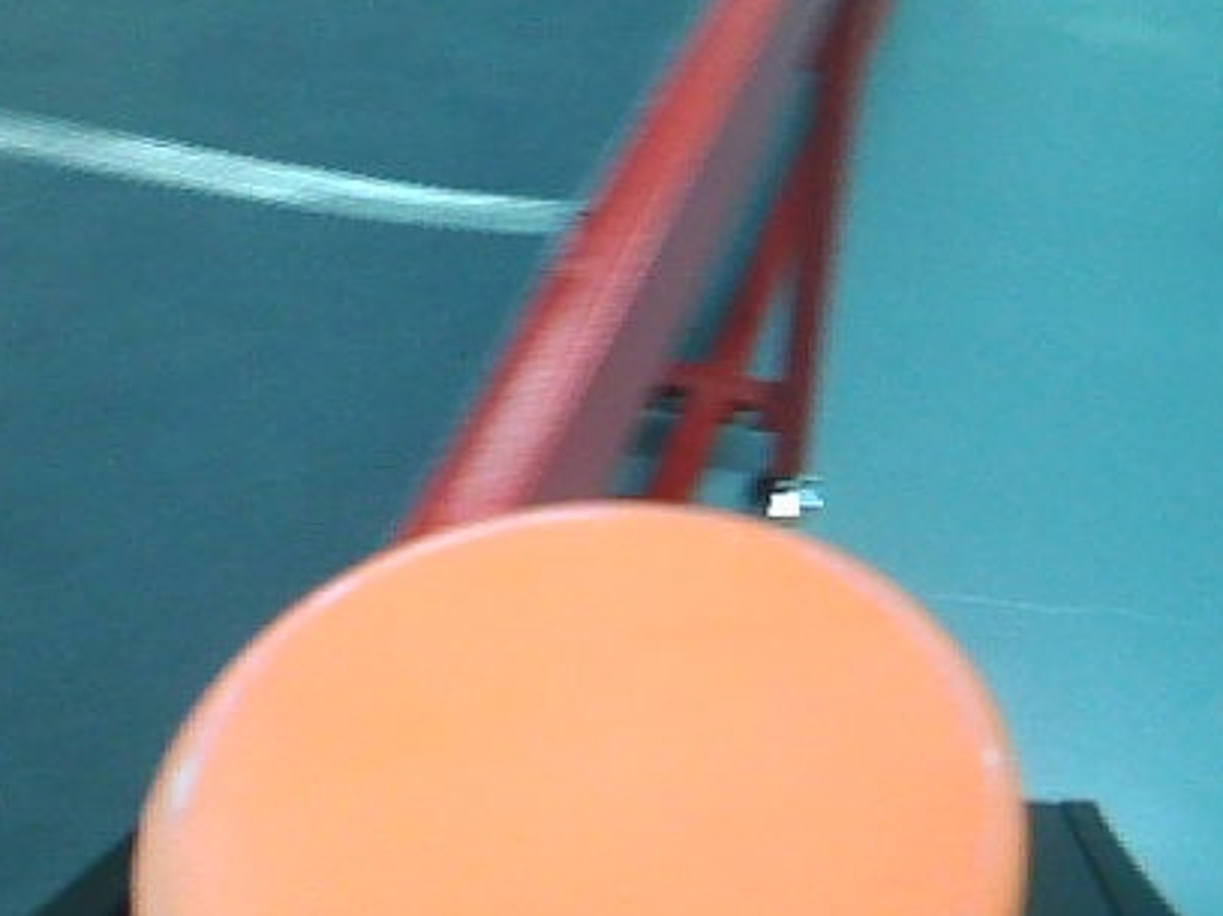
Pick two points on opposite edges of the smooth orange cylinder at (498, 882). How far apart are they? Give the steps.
Real size ≈ 4.9 cm
Opposite edges: (136, 882), (1023, 882)
Size in pixels = 1023 − 136 = 887 px
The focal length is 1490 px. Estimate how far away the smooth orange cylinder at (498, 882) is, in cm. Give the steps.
Distance from the camera = focal length × real size / size in pixels = 1490 × 4.9 / 887 = 8.2 cm
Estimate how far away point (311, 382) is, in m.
0.542
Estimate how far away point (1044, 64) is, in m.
2.277
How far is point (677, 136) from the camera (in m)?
0.685
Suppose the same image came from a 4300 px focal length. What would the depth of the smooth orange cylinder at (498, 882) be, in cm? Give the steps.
Distance from the camera = focal length × real size / size in pixels = 4300 × 4.9 / 887 = 23.8 cm
